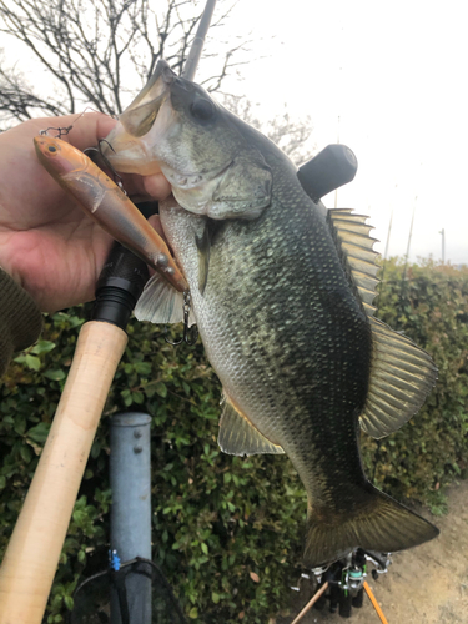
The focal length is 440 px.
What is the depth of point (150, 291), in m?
0.291
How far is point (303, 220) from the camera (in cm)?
27.2
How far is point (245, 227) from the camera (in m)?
0.271
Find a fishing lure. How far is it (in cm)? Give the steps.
Location: (107, 205)
Edges: (39, 136), (187, 288)
Size in the image = √((187 − 39)² + (288 − 136)²) = 212 px
Physical size ≈ 11.4 cm
Distance = focal length × physical size ÷ size in the image = 440 × 11.4 ÷ 212 = 23.7 cm
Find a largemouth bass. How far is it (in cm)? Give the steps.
Location: (278, 311)
Edges: (159, 68), (394, 547)
Size in the image = √((394 − 159)² + (547 − 68)²) = 534 px
Physical size ≈ 33.2 cm
Distance = focal length × physical size ÷ size in the image = 440 × 33.2 ÷ 534 = 27.4 cm
